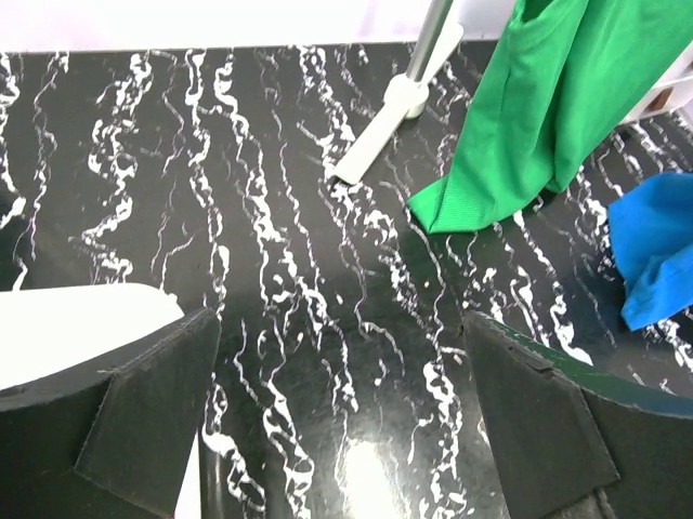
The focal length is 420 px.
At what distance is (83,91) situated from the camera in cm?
53.0

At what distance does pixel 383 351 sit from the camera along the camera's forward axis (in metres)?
0.438

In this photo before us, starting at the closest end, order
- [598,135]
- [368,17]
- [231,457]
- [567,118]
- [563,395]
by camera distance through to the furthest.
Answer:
1. [563,395]
2. [231,457]
3. [567,118]
4. [598,135]
5. [368,17]

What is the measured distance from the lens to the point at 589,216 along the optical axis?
0.565 metres

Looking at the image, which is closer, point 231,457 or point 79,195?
point 231,457

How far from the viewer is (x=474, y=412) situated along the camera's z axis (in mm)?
424

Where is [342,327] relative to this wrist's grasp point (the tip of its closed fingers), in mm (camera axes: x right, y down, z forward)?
(-4, 47, 294)

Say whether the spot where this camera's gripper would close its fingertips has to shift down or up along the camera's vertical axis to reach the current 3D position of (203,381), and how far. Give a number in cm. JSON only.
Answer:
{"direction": "down", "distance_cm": 1.8}

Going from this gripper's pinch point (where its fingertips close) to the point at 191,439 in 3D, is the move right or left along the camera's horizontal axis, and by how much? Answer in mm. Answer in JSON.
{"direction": "left", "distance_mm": 45}

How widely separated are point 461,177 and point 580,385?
1.474 feet

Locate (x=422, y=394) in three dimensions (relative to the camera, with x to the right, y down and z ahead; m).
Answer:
(0.075, 0.132, 0.424)

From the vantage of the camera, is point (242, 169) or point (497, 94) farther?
point (242, 169)

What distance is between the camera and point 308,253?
475 mm

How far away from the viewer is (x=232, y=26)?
1.915ft

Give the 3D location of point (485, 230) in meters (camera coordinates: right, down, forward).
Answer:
(0.172, -0.041, 0.528)

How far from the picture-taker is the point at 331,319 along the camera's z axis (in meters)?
0.445

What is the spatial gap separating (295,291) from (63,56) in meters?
0.451

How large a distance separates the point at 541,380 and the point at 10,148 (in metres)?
0.598

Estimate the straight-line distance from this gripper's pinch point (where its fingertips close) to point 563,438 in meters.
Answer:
0.081

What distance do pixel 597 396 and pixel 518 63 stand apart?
1.186ft

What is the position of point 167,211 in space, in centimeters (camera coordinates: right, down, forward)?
(-20.3, -5.9, 47.2)

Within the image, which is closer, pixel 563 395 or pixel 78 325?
pixel 563 395

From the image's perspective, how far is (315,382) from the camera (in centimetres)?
41.4

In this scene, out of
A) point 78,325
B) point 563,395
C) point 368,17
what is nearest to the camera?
point 563,395

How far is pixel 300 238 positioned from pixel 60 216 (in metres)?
0.259

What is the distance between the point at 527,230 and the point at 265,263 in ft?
1.088

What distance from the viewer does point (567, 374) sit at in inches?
3.52
